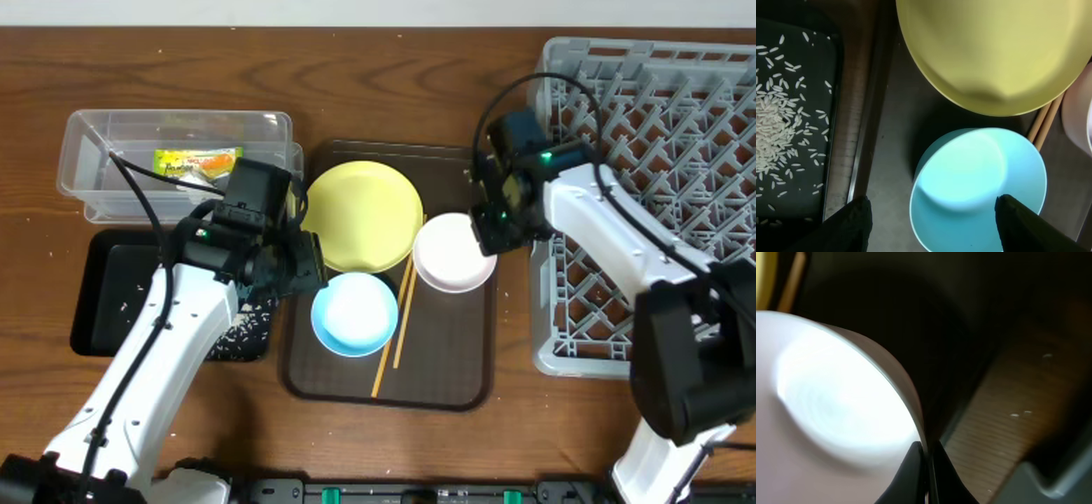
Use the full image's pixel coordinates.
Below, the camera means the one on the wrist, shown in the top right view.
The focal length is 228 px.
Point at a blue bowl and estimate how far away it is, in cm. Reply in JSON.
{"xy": [976, 174], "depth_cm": 22.8}
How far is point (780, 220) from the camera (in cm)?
19.4
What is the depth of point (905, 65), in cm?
19.0
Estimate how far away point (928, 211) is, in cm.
21.5
